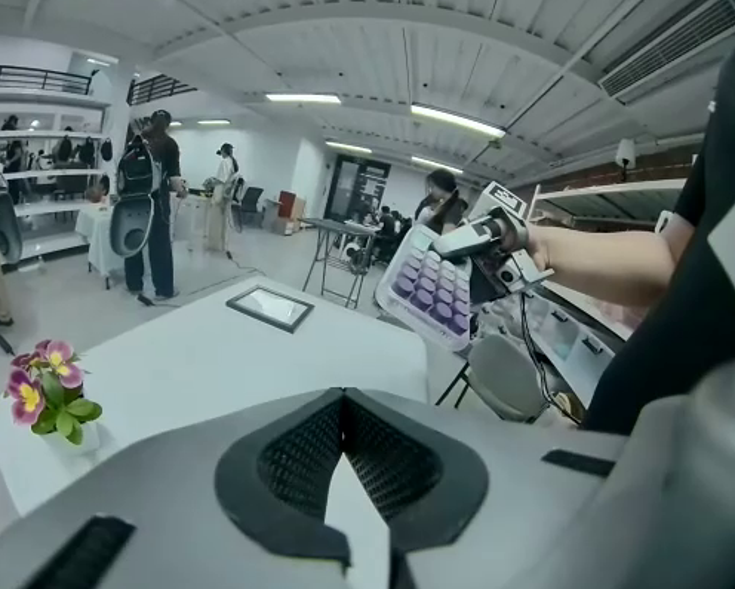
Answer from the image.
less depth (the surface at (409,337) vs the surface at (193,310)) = surface at (193,310)
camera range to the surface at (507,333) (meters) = 2.02
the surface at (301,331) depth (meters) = 0.54
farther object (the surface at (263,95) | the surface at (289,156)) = surface at (289,156)
